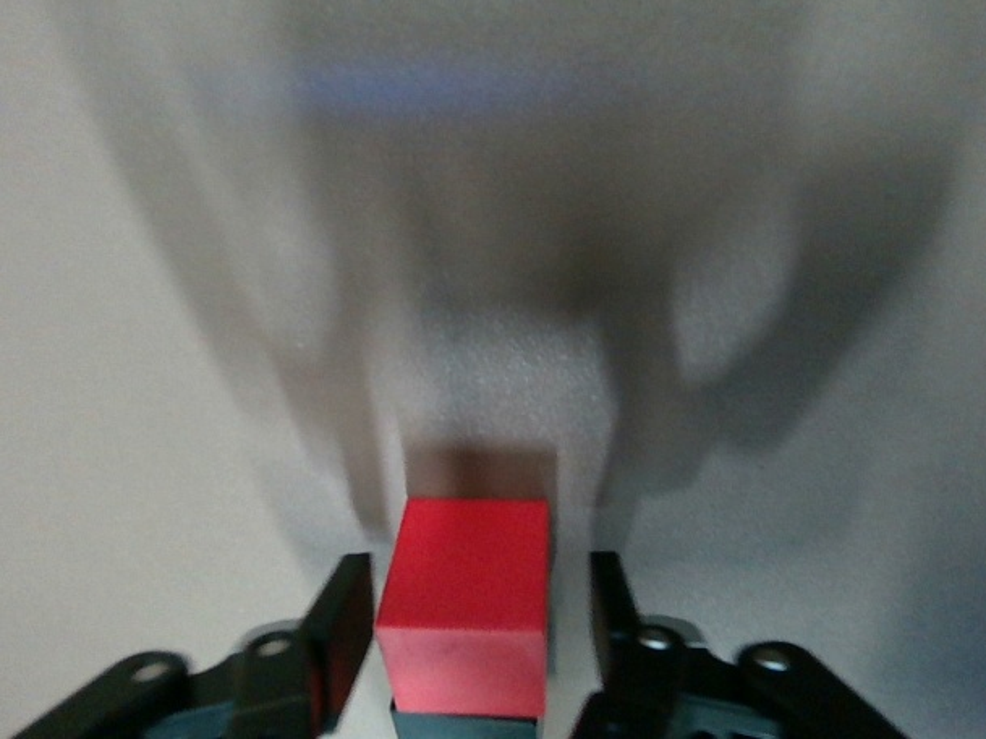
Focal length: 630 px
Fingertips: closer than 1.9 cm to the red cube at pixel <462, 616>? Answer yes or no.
no
